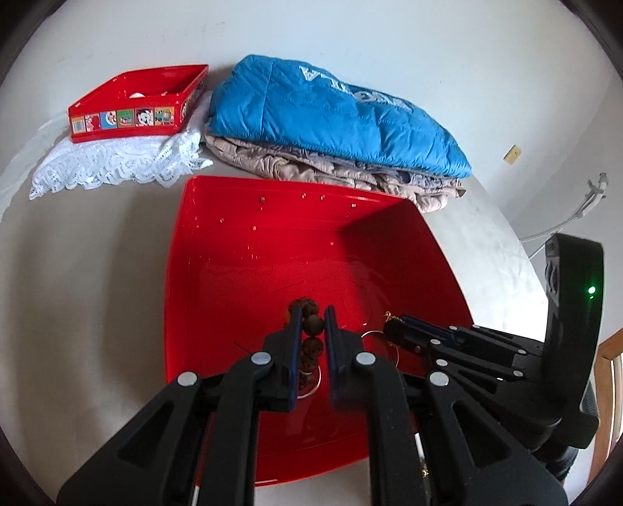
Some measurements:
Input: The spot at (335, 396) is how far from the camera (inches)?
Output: About 2.7 inches.
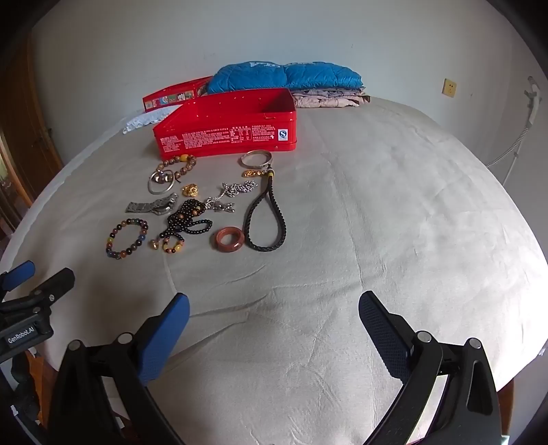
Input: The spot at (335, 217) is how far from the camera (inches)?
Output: About 8.9 inches.
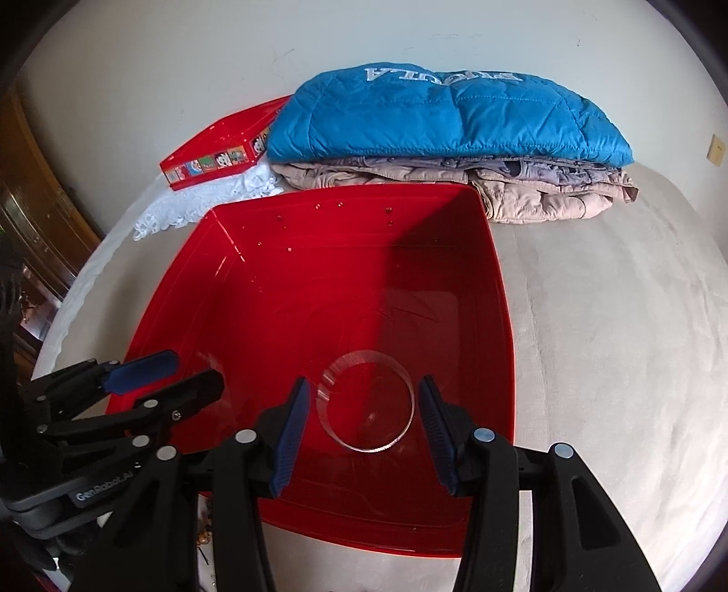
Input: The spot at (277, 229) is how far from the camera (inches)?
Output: About 10.2 inches.
